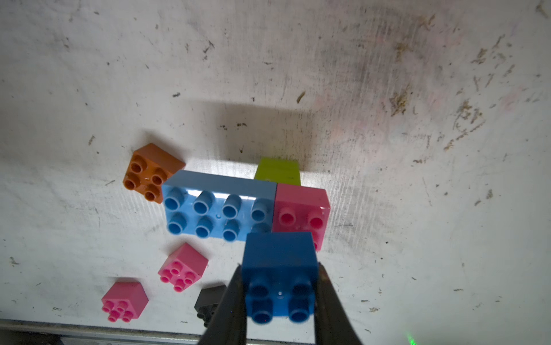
Prompt: Scanning this photo from top to bottom, which do you reach first, the lime green brick near x=276, y=170 or the pink brick near x=125, y=300?
Response: the lime green brick

Prompt: Taking horizontal pixel position as a number rising toward the right, does the pink brick near x=125, y=300 score higher than the lime green brick near x=276, y=170?
Response: no

Prompt: To shift a zoomed-in viewing window from the pink brick near x=125, y=300 over to the lime green brick near x=276, y=170, would the window move right or left?
Response: right

